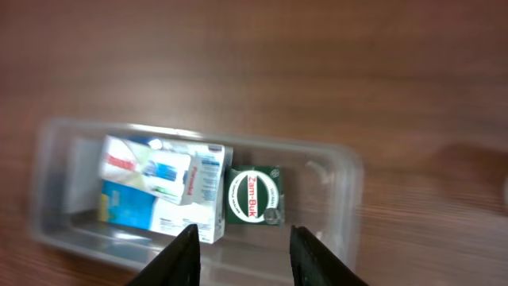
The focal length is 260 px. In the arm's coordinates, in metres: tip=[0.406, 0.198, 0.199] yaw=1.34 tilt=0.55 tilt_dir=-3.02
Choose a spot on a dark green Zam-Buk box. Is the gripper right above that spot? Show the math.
Dark green Zam-Buk box: pixel (255, 199)
Going straight down, the gripper lands at: (290, 186)
Offset right in the picture ≈ -0.036 m
Offset up in the picture ≈ -0.012 m
Picture right, in the arm's axes = (cos(yaw), sin(yaw)) = (cos(1.34), sin(1.34)) = (0.229, 0.973)
Picture up, in the arm's axes = (-sin(yaw), cos(yaw)) = (-0.973, 0.229)
Move = offset right · picture right + offset up · picture up = -0.036 · (0.229, 0.973) + (-0.012) · (-0.973, 0.229) = (0.003, -0.038) m
Goal = tip + move = (0.406, 0.198) + (0.003, -0.038) = (0.409, 0.160) m
Length of the move = √(0.003² + (-0.038)²) = 0.038 m
Lined up (within 0.02 m)? 0.038 ≥ 0.02, so no
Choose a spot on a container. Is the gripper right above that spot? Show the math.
Container: pixel (246, 259)
Going straight down, the gripper lands at: (290, 186)
Offset right in the picture ≈ -0.053 m
Offset up in the picture ≈ -0.089 m
Picture right, in the arm's axes = (cos(yaw), sin(yaw)) = (cos(1.34), sin(1.34)) = (0.229, 0.973)
Picture up, in the arm's axes = (-sin(yaw), cos(yaw)) = (-0.973, 0.229)
Move = offset right · picture right + offset up · picture up = -0.053 · (0.229, 0.973) + (-0.089) · (-0.973, 0.229) = (0.074, -0.072) m
Goal = tip + move = (0.406, 0.198) + (0.074, -0.072) = (0.480, 0.126) m
Length of the move = √(0.074² + (-0.072)²) = 0.103 m
Lined up (within 0.02 m)? 0.103 ≥ 0.02, so no
